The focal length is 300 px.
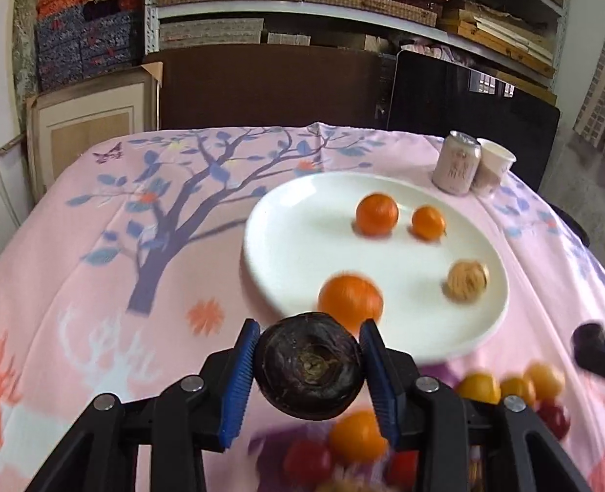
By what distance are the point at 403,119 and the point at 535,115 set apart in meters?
0.742

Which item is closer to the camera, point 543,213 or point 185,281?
point 185,281

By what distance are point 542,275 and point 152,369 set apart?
0.434m

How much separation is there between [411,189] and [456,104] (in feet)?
3.096

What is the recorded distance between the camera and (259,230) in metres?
0.268

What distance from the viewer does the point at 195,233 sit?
300 millimetres

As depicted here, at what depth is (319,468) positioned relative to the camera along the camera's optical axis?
13.1 cm

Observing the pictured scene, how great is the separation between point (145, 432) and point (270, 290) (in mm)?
148

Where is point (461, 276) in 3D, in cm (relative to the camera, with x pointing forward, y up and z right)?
(24.1, -2.6, 14.2)

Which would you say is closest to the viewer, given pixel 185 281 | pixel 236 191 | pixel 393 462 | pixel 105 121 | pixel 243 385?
pixel 243 385

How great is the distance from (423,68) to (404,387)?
1.171 metres

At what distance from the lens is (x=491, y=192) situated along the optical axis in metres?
0.430

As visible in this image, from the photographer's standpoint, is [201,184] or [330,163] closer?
[201,184]

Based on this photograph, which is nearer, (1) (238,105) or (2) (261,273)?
(2) (261,273)

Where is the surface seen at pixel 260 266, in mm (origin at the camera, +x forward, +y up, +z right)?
(232, -15, -33)

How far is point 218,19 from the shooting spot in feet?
2.782

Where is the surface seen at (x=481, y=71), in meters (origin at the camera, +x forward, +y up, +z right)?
(1.039, 0.822, 0.823)

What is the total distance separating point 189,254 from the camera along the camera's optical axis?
277 millimetres

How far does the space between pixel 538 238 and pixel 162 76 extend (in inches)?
47.05

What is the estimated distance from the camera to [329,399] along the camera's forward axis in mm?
93

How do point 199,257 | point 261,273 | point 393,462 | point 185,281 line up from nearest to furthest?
1. point 393,462
2. point 261,273
3. point 185,281
4. point 199,257

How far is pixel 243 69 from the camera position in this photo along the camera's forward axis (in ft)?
3.084

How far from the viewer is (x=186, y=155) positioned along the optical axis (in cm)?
43.0
